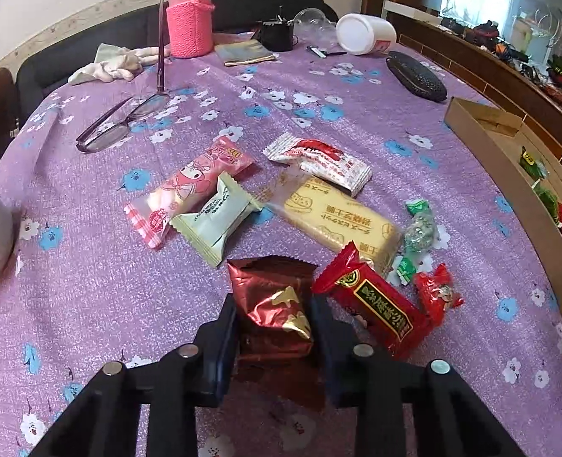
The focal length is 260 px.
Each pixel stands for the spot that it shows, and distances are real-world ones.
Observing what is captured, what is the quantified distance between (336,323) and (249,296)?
1.42 inches

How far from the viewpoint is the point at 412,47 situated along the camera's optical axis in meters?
0.934

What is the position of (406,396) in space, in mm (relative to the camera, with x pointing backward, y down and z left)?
(-61, 52, -40)

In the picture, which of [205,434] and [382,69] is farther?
[382,69]

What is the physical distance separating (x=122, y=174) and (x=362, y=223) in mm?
187

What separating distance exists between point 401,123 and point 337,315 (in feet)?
0.731

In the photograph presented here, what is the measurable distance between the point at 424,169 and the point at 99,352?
10.70 inches

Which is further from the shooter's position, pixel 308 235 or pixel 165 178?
pixel 165 178

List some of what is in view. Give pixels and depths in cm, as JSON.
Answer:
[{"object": "long red packet", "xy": [378, 308], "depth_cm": 11.4}, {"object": "black case", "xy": [416, 74], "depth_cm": 28.7}, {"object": "white-and-red packet", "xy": [319, 159], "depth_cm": 17.1}, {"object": "pink flask", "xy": [189, 20], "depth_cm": 30.8}, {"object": "pink packet", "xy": [189, 185], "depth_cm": 15.3}, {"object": "tipped white jar", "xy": [366, 34], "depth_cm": 34.8}]

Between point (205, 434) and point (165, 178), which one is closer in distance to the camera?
point (205, 434)

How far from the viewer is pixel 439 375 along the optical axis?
0.060 meters

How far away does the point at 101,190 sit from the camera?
0.565 feet

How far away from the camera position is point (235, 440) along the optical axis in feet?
0.286

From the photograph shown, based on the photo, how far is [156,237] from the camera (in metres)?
0.142

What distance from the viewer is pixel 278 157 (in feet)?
0.597

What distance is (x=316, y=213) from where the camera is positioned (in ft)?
0.507

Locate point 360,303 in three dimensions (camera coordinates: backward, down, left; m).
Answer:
(-0.117, 0.036, -0.038)

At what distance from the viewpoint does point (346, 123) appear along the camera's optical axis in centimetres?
22.7
